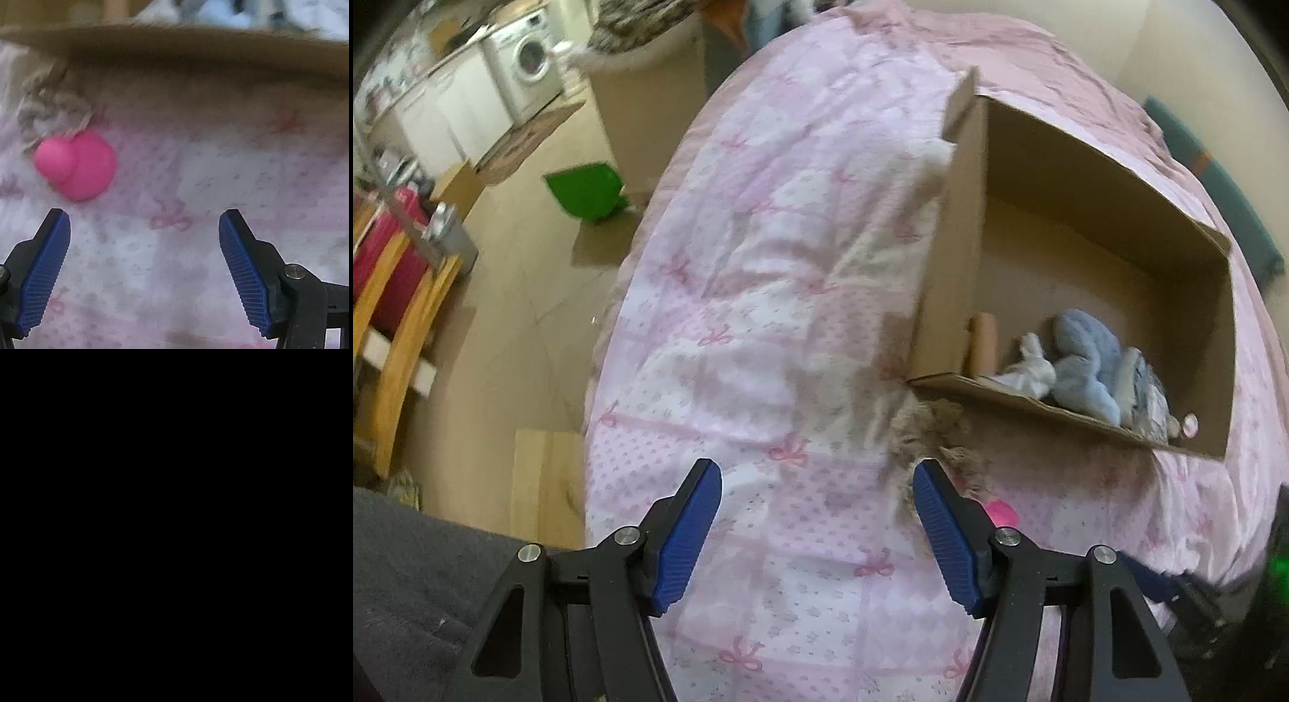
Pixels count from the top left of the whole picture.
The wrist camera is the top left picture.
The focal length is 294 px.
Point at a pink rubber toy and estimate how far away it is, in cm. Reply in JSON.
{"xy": [78, 166], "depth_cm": 17.0}
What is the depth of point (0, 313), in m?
0.061
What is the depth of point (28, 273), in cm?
7.6
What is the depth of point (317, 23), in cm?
12.9
